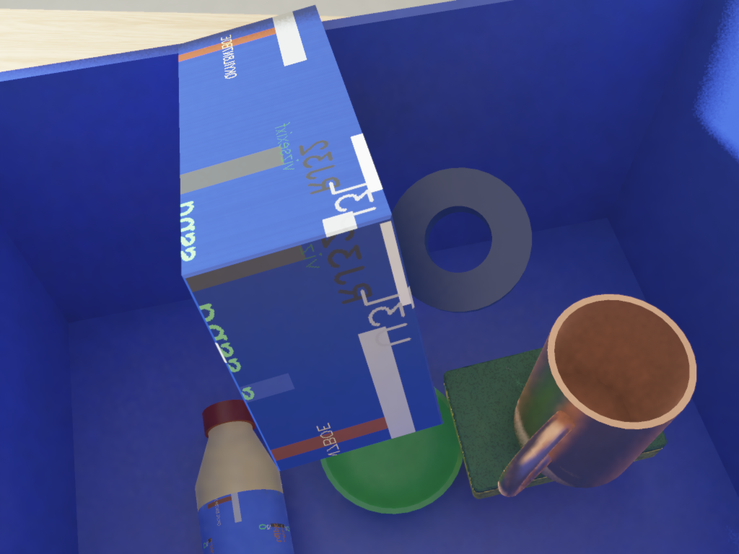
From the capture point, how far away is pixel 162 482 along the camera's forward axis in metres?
0.487

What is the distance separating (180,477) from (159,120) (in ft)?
0.716

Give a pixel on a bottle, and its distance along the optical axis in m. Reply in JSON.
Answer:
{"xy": [239, 487], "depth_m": 0.436}

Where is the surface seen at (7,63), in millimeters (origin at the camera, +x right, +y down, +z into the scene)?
(-302, -178, 670)

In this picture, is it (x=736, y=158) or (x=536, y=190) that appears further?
(x=536, y=190)

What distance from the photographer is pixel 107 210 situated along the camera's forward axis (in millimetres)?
453

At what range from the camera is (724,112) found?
1.383 ft

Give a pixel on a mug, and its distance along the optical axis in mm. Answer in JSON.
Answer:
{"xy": [610, 379], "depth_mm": 434}

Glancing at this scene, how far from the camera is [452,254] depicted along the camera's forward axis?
0.571 meters

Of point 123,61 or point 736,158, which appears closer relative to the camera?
point 123,61

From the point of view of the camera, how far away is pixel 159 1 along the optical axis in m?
1.975

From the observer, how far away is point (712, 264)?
1.513 ft

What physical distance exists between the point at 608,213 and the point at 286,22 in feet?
1.023

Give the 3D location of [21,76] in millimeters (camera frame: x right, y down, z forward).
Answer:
(-157, -91, 362)

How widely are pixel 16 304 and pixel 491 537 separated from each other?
300 mm

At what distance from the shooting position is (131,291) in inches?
20.78

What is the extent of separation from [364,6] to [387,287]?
1831mm

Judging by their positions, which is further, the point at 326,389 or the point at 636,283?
the point at 636,283

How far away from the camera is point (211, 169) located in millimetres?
285
